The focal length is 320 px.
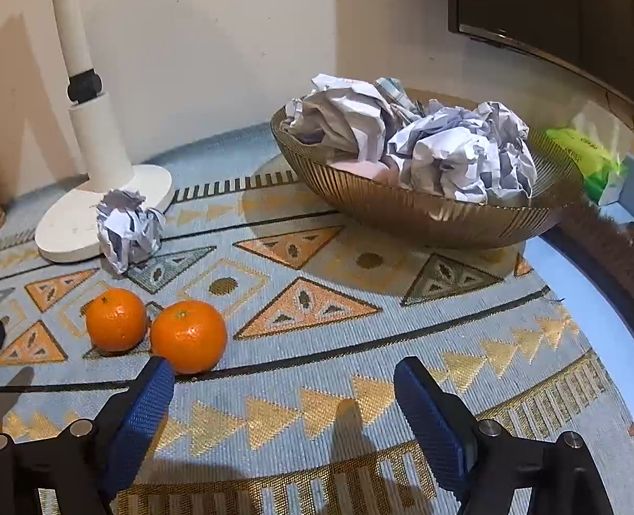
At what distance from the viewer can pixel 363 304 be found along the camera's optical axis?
19.3 centimetres

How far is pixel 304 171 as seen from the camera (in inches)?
8.32

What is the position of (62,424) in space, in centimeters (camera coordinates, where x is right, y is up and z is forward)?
(-13.7, -9.2, 11.9)

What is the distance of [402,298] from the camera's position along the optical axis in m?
0.197

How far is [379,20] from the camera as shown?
30.8cm

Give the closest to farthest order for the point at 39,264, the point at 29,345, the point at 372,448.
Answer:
1. the point at 372,448
2. the point at 29,345
3. the point at 39,264

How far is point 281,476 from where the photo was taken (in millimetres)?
116

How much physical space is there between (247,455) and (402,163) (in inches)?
6.60

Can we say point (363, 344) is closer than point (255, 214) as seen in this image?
Yes

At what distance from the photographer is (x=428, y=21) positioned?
31.6 centimetres

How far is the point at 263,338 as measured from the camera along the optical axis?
0.570 ft

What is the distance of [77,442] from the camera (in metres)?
0.054

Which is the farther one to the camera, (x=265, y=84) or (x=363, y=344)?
(x=265, y=84)

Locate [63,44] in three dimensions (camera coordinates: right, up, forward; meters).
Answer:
(-0.225, 0.206, 0.182)

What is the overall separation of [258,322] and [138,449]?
114mm

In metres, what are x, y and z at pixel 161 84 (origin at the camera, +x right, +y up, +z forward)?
(-0.169, 0.199, 0.299)

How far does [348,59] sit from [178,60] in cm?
19.7

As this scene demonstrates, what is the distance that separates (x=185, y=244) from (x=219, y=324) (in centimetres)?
11.0

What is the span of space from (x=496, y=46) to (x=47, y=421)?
50.6cm

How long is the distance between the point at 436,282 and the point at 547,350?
9.0 centimetres

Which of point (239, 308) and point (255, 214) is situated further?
point (255, 214)

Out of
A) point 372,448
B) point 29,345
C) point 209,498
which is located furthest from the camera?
point 29,345

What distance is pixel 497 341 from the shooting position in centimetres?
16.8
